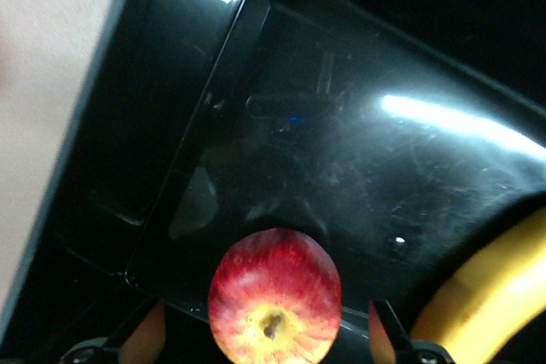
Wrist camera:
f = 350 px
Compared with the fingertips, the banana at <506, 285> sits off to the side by 13cm right.
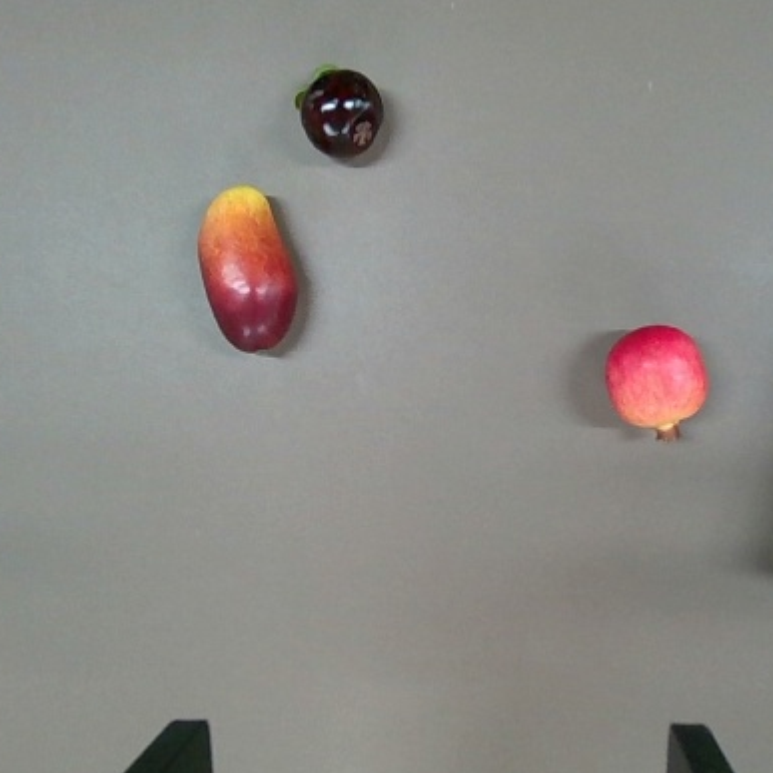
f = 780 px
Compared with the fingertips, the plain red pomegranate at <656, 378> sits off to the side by 13cm right.
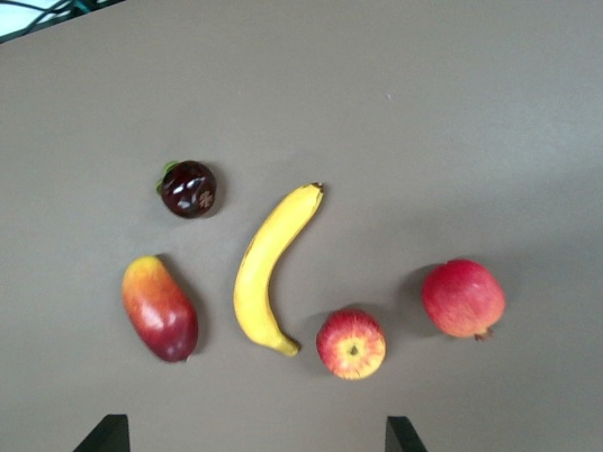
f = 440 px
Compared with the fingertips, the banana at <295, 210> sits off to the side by 2cm right.
